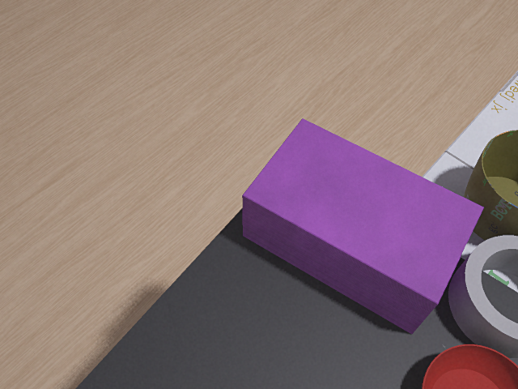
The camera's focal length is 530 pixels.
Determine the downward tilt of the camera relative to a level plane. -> around 58°
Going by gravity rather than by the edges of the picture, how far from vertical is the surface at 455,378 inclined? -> around 90°
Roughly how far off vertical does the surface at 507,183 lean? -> around 89°
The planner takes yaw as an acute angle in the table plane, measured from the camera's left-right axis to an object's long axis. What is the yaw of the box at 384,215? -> around 33°
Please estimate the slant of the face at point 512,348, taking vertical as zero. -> around 0°
